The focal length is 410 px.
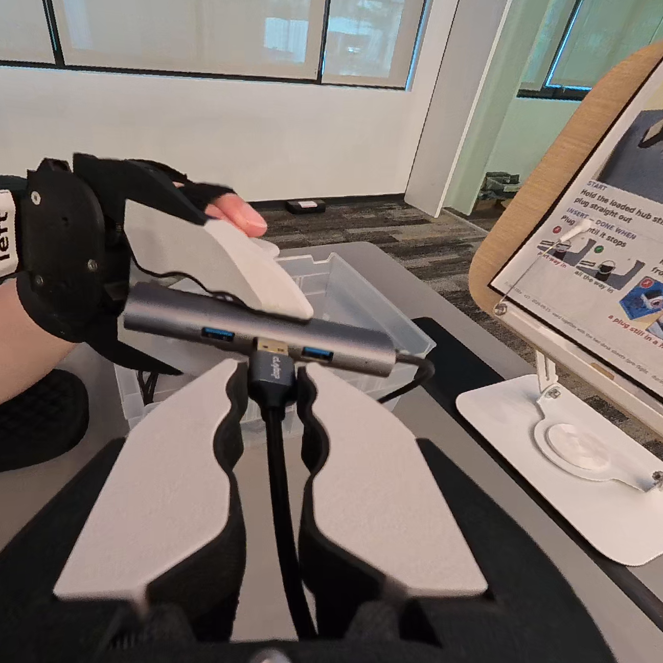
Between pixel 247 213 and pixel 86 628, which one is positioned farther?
pixel 247 213

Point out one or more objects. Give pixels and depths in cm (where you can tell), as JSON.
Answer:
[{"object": "dark USB plug", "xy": [270, 372], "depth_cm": 13.7}, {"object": "white stand", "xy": [582, 471], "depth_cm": 44.6}, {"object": "grey USB hub", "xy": [189, 312], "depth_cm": 15.8}, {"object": "clear plastic bin", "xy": [359, 290]}]

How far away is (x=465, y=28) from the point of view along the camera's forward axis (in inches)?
122.27

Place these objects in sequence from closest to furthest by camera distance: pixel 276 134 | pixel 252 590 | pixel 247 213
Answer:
pixel 247 213 → pixel 252 590 → pixel 276 134

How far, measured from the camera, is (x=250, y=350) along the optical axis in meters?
0.162

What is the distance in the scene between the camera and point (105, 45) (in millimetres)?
2265

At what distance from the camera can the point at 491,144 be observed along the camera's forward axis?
346.7 cm

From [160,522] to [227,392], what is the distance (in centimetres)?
4.5

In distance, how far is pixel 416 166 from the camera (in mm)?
3603

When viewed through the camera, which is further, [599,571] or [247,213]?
[599,571]

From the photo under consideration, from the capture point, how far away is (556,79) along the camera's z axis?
406.8 centimetres

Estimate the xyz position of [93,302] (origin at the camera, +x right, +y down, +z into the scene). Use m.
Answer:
(-0.117, -0.014, 0.191)

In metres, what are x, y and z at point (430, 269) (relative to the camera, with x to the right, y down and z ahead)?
(0.570, -0.355, 2.687)

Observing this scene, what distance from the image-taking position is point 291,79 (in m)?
2.873

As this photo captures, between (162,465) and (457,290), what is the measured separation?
2.536 meters

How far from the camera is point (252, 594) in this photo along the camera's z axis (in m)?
0.284

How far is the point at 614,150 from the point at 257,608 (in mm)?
464

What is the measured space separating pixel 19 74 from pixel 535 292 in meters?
2.731
